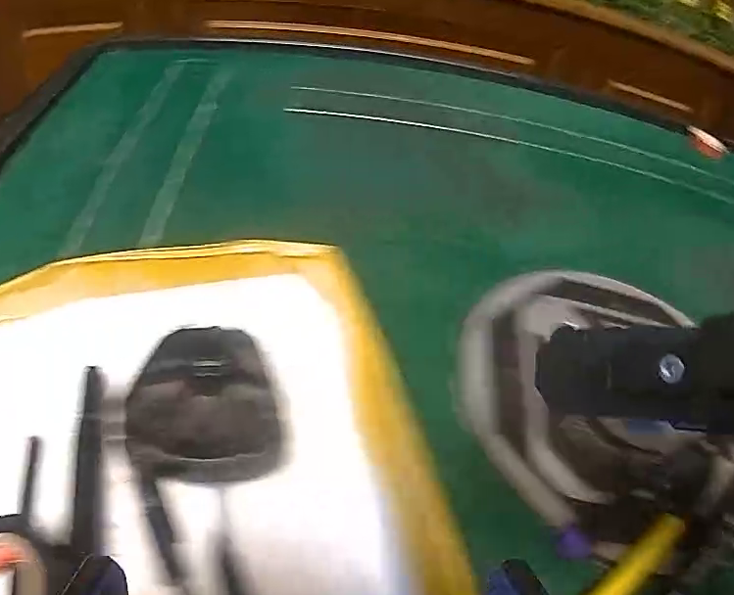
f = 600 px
Tell me how far into the scene pixel (50, 464) sits, measured from the camera. (Unit: inches)
8.0 inches
Depth reading at pixel (100, 4)? (Unit: inches)
41.7 inches
Distance from camera to pixel (724, 502) minus distance to pixel (183, 438): what is it? (Unit: inches)
1.4 inches
Say which is nearer to the lens: pixel (671, 526) or pixel (484, 148).
Pixel (671, 526)
Camera-to-pixel (273, 387) range? (Unit: inches)
8.6 inches
